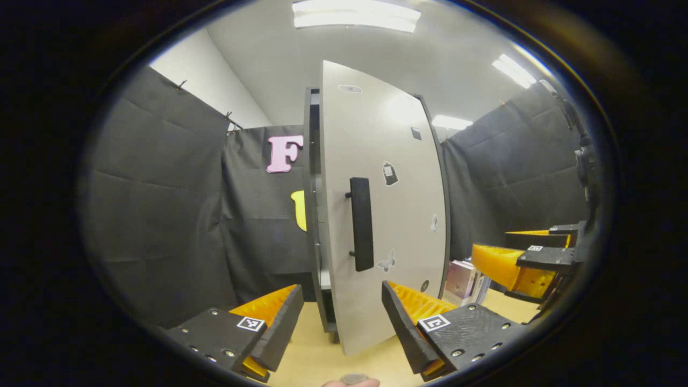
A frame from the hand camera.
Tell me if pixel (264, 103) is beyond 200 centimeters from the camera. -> yes
